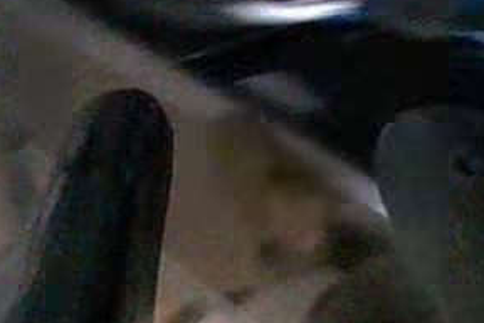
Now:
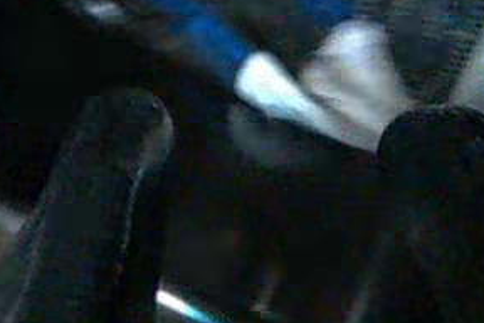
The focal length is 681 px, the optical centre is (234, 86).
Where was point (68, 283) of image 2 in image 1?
on the gripper
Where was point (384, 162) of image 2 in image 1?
on the gripper
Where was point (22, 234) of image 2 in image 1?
on the gripper
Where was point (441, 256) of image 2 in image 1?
on the gripper
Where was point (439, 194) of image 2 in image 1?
on the gripper
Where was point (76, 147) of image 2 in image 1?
on the gripper
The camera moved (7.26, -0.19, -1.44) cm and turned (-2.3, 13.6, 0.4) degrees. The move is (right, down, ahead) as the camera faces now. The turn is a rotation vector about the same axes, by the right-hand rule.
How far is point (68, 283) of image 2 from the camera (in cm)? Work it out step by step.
Same point in image 1: it moves with the camera, so can't triangulate
Depth by eye: about 6.0 cm
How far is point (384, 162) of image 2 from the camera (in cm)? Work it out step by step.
Same point in image 1: it moves with the camera, so can't triangulate
Depth by eye: about 10.1 cm
